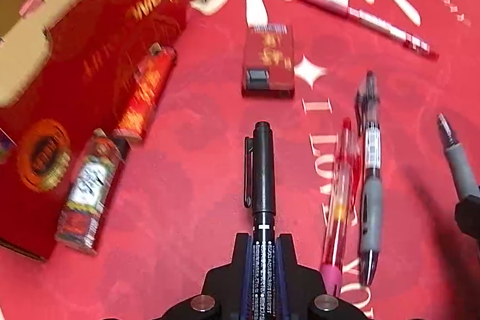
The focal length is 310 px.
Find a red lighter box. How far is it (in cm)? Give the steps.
Position in the image: (268, 66)
Edges: (242, 58), (294, 61)
Apparent size = √((294 - 242)² + (61 - 58)²) = 52 px
Real size ≈ 3.5 cm
Distance from the camera = focal length · real size / apparent size = 310 · 3.5 / 52 = 20.9 cm
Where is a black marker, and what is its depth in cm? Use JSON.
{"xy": [262, 176], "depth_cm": 13.5}
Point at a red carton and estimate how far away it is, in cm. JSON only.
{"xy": [81, 66], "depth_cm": 12.8}
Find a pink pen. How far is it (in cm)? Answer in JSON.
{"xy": [337, 196], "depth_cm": 15.3}
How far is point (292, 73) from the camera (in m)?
0.19
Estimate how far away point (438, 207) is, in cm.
15.8
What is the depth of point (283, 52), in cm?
19.7
